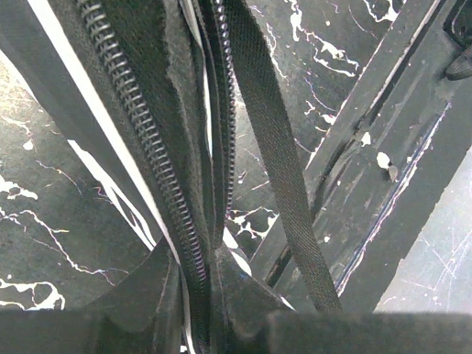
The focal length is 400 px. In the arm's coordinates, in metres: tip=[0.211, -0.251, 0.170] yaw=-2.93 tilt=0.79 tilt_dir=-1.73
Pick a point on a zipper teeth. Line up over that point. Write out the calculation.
Zipper teeth: at (152, 147)
Going straight down, the gripper lands at: (126, 186)
Gap right in the image ~ -0.028 m, ignoring height (the point only appears right of the landing spot because of the viewpoint)
Gap up in the image ~ 0.037 m
Image right, in the arm's axes = (cos(yaw), sin(yaw)) = (cos(-2.93), sin(-2.93)) = (-0.978, -0.210)
Image up, in the arm's axes = (-sin(yaw), cos(yaw)) = (0.210, -0.978)
Move = gap right * image right + gap up * image up = -0.028 * (-0.978, -0.210) + 0.037 * (0.210, -0.978) = (0.035, -0.030) m
Goal = tip + move = (0.211, -0.251) + (0.035, -0.030) = (0.246, -0.281) m
Length of the move = sqrt(0.035**2 + (-0.030)**2) = 0.046 m
Lined up before the move (within 0.02 m)? 0.046 >= 0.02, so no
